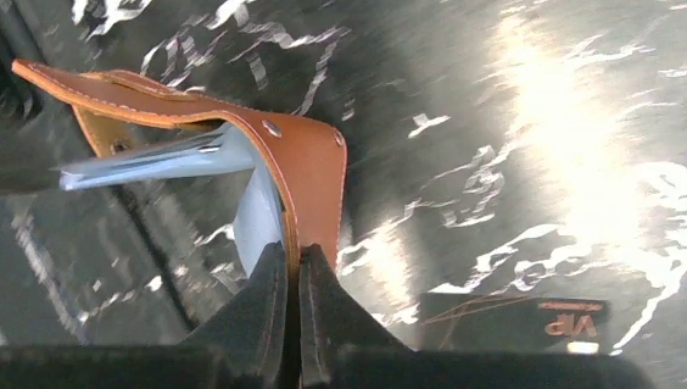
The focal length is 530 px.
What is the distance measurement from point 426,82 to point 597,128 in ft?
0.24

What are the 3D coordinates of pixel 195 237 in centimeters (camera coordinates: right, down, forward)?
(-7.9, 2.3, 27.5)

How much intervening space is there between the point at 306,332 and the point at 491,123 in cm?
17.6

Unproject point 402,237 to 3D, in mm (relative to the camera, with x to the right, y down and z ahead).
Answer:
(28, 20, 255)

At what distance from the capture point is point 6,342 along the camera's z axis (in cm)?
31.0

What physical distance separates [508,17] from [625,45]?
0.156 feet

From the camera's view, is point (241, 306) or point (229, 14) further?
point (229, 14)

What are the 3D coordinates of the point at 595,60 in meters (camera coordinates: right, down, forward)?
(0.104, -0.056, 0.225)

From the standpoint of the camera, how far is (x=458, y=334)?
260 millimetres

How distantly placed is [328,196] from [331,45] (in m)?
0.11

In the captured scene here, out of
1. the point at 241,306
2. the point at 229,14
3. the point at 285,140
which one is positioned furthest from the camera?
the point at 229,14

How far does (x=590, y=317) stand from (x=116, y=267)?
0.24 meters

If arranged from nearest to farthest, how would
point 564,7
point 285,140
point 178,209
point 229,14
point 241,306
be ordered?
point 241,306 → point 285,140 → point 564,7 → point 229,14 → point 178,209

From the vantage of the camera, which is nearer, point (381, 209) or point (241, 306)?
point (241, 306)

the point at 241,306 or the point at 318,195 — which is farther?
the point at 318,195

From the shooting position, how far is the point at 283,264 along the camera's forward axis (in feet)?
0.40

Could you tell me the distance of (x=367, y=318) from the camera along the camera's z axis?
92mm

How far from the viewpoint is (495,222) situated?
0.25 m

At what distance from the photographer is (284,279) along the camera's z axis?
0.11 meters

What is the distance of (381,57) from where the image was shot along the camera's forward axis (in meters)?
0.24

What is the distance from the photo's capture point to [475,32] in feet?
0.76

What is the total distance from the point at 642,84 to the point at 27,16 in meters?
0.30

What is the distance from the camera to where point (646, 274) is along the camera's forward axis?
0.24 meters
